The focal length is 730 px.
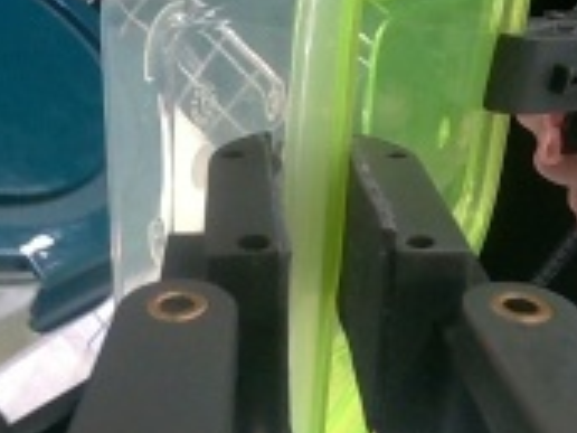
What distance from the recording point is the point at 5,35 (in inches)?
9.13

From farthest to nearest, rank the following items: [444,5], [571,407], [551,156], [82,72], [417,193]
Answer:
[551,156] → [82,72] → [444,5] → [417,193] → [571,407]

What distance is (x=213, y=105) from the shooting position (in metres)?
0.15

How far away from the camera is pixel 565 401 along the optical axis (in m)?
0.06

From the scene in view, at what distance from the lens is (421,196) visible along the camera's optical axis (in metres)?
0.10

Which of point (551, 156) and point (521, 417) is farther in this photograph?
point (551, 156)

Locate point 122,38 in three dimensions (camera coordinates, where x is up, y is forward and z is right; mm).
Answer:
(40, 161, -37)

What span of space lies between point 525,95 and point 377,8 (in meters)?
0.06

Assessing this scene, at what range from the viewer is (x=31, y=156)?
0.679 feet

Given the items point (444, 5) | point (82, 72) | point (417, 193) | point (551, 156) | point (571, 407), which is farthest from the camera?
point (551, 156)

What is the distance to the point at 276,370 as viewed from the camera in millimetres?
84

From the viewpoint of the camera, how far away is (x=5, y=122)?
0.684 feet

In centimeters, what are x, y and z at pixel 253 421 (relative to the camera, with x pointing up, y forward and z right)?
(-2.4, 8.4, -0.4)

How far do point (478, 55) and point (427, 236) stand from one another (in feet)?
0.47

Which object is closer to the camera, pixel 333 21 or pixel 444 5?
pixel 333 21

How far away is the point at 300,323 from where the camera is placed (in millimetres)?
110

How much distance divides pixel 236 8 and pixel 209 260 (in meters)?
0.08

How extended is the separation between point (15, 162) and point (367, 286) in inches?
5.54

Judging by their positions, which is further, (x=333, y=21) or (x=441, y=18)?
(x=441, y=18)

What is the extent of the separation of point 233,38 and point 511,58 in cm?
10.3

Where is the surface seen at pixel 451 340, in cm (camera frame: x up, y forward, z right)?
(-1.4, 8.1, 1.8)

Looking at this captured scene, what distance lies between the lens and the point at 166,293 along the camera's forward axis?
0.251 feet

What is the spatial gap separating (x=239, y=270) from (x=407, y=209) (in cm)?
2.4
